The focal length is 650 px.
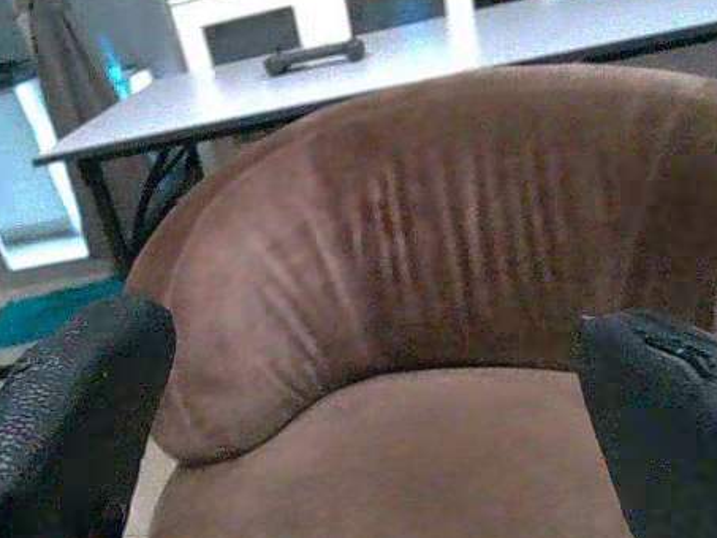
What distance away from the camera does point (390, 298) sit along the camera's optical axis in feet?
2.846

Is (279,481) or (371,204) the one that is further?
(371,204)

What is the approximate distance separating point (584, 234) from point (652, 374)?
743mm

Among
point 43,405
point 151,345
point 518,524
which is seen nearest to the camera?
point 43,405

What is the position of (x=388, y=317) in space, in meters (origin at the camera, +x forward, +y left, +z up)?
(0.875, -0.040, -0.066)

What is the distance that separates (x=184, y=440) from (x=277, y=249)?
0.871 feet

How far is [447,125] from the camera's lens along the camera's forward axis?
33.51 inches

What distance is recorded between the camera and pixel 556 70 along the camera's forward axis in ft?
2.807

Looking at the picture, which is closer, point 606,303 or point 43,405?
point 43,405

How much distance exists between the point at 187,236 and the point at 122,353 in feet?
2.452

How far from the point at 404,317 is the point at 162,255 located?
1.071ft

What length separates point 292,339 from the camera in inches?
33.13

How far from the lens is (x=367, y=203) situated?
33.71 inches

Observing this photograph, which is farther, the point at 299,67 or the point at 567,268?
the point at 299,67

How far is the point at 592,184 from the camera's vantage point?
77.7cm

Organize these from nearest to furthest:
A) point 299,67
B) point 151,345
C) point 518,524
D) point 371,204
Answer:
point 151,345 → point 518,524 → point 371,204 → point 299,67

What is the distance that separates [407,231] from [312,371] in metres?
0.225

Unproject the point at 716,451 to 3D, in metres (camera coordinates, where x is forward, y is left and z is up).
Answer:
(0.069, -0.037, -0.019)

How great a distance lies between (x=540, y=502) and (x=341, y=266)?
381mm

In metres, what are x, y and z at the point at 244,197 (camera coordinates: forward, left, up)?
(0.837, 0.149, 0.093)

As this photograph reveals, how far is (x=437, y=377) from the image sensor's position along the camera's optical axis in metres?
0.877

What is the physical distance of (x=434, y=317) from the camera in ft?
2.842

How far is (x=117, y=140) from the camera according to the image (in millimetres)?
1020
